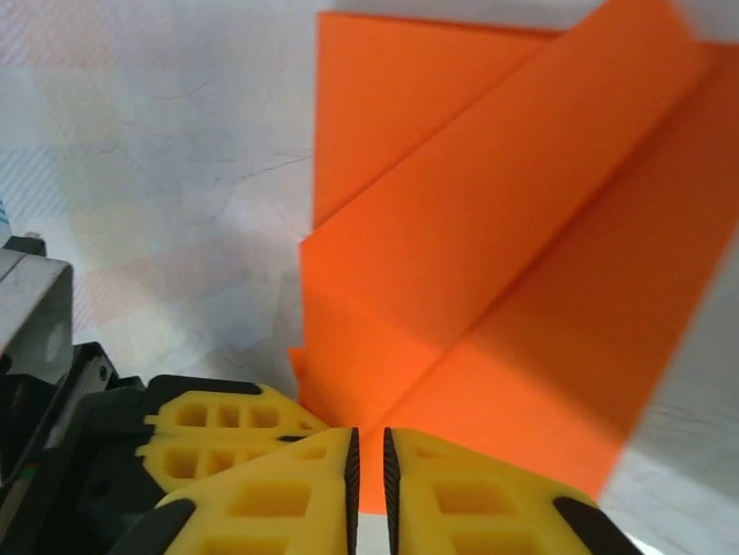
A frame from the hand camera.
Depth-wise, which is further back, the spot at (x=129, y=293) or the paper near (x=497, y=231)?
the spot at (x=129, y=293)
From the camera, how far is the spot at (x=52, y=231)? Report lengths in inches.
14.8 in
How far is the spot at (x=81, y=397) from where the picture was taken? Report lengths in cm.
16.2 cm
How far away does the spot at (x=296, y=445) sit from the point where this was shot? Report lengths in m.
0.080 m
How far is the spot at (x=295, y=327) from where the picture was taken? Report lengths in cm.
16.3 cm
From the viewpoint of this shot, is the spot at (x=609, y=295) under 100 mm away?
yes
